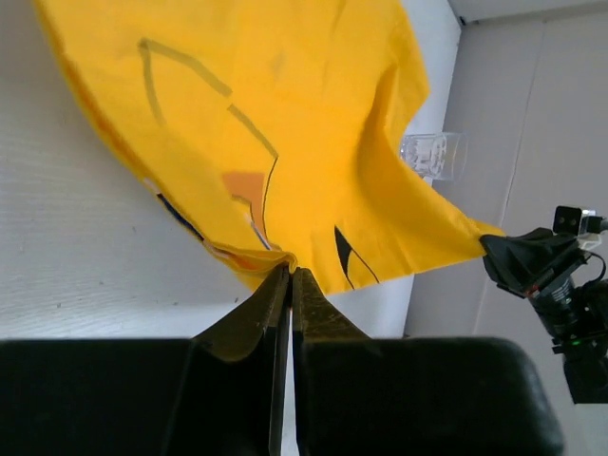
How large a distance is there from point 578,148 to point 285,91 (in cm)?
67.9

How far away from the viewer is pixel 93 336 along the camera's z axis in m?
0.245

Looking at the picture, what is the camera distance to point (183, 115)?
25.3cm

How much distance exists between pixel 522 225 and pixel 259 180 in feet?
2.216

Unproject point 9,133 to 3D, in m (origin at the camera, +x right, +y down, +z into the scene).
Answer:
(-0.151, -0.051, 0.186)

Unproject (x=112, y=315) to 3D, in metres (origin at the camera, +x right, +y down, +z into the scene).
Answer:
(-0.133, 0.057, 0.253)

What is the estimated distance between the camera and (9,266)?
198mm

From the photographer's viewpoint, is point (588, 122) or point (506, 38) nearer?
point (588, 122)

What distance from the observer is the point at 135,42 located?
0.220 m

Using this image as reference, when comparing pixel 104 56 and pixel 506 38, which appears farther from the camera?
pixel 506 38

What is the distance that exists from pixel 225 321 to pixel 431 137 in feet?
1.963

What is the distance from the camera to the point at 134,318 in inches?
10.54

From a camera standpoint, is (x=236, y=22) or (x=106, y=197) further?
(x=236, y=22)

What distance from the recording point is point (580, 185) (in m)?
0.724

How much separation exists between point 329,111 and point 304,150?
5.3cm

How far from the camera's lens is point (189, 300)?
1.006 feet

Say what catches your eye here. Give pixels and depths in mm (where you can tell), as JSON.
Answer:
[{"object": "placemat", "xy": [286, 114], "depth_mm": 338}, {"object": "clear glass", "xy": [433, 157]}]

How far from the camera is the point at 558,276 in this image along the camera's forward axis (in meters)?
0.456
